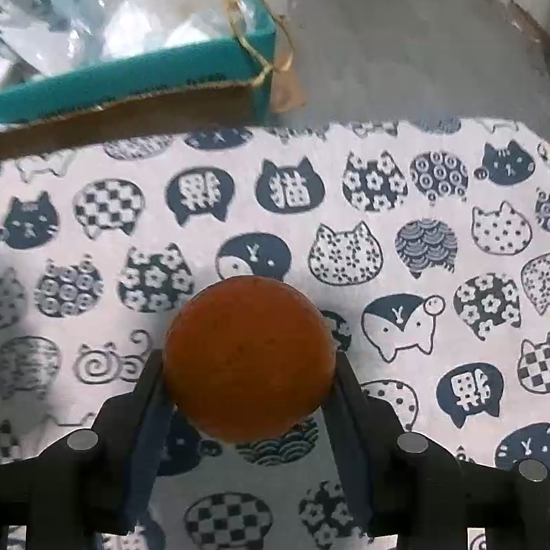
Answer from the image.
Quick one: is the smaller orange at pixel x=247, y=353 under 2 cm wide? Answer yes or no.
No
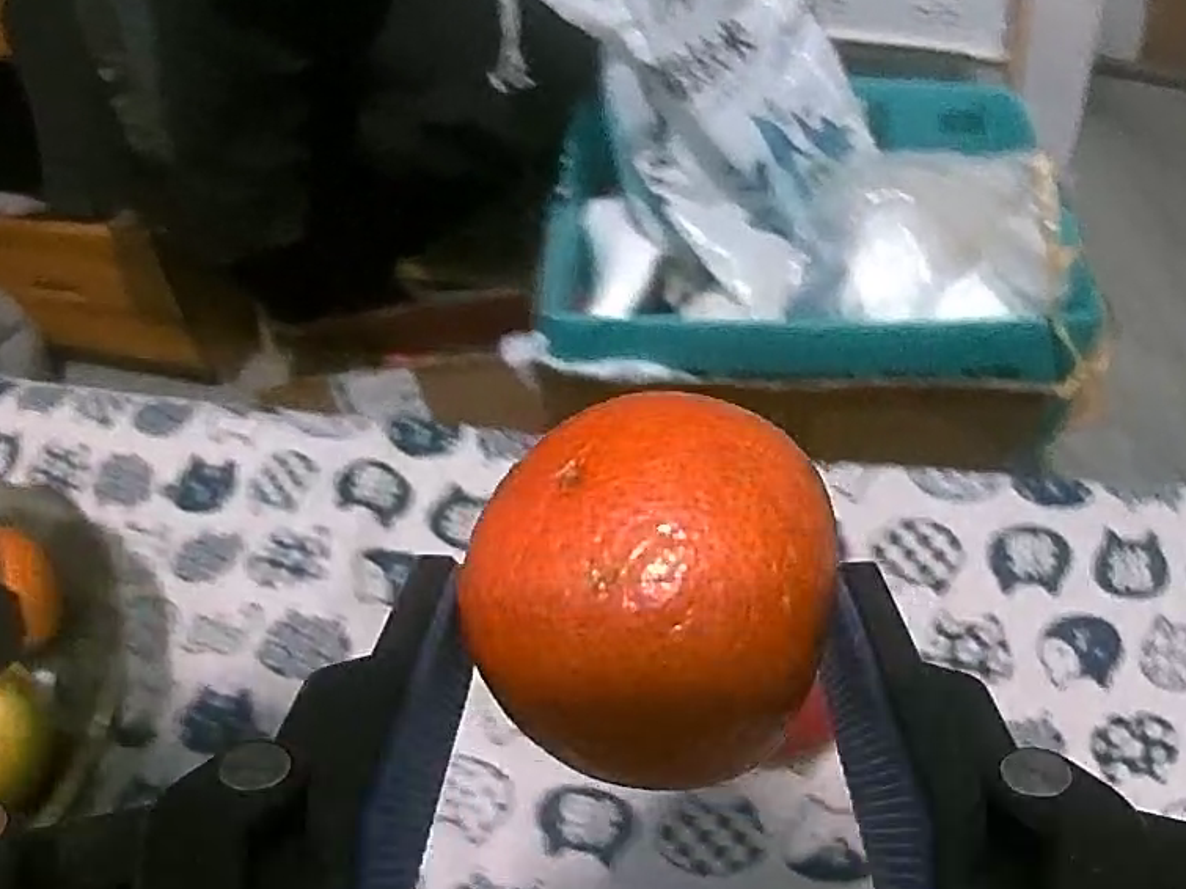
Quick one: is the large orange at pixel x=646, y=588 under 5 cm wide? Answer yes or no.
Yes
